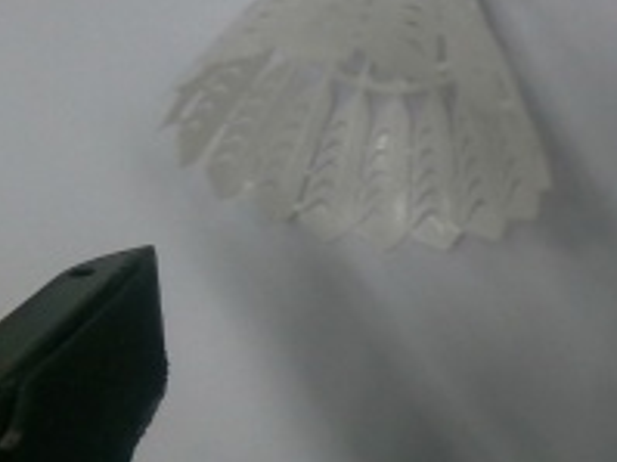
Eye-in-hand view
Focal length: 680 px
Question: How far apart, point to point, are the spot at pixel (534,57) and the skirt at pixel (373,137)? A rough figure will do. Tell me briefly. Write "missing" for anything that's not in the picture.
Answer: Somewhere around 0.04 m.

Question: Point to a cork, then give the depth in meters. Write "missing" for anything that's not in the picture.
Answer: missing

